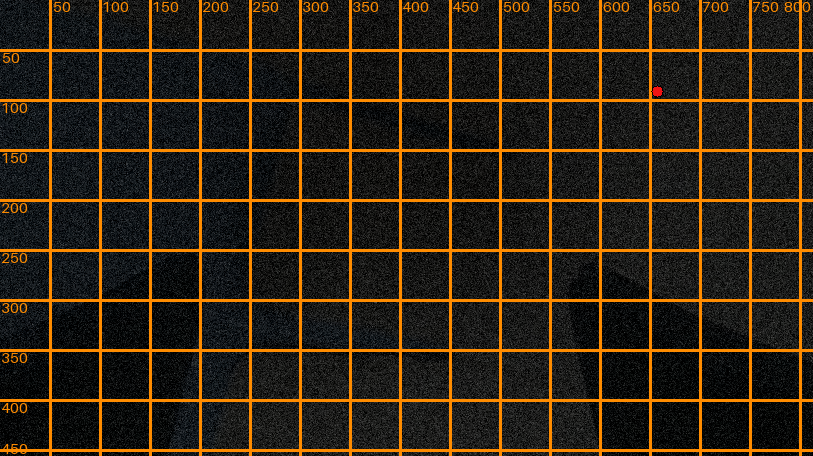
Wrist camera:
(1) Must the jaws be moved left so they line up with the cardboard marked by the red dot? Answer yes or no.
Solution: no
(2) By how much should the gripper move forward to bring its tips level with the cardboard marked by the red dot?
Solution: 0.044 m
